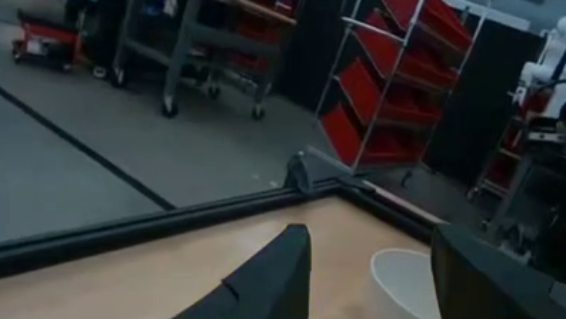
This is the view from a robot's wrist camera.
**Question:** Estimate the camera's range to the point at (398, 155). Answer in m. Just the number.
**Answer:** 3.65

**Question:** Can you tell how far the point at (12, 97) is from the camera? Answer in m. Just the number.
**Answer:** 2.90

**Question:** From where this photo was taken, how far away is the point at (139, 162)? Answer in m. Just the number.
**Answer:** 2.63

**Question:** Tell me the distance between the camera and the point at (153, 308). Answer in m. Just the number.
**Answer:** 0.39

